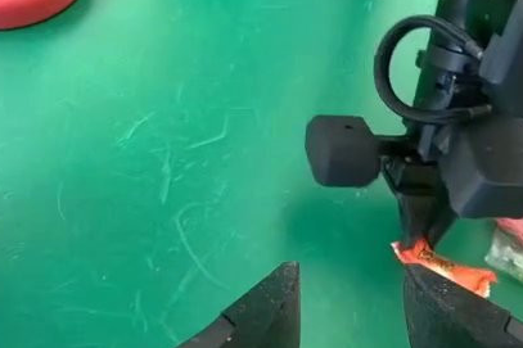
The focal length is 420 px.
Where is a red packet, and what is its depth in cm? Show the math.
Pixel: (479, 279)
Endpoints: (392, 242), (490, 284)
Size in pixels = √((490 - 392)² + (284 - 242)²) = 107 px
Real size ≈ 8.1 cm
Depth = focal length × real size / size in pixels = 420 × 8.1 / 107 = 31.8 cm
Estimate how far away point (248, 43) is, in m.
0.393
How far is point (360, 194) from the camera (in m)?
0.348
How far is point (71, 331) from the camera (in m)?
0.273
